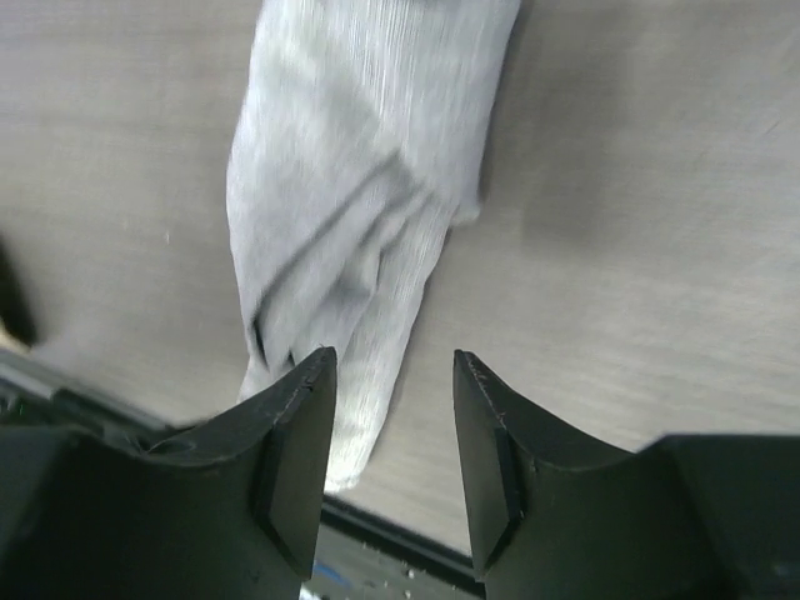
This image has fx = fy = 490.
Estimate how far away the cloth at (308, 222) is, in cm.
18.8
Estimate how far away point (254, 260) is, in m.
0.185
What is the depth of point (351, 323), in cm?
20.5
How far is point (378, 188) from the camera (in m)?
0.184
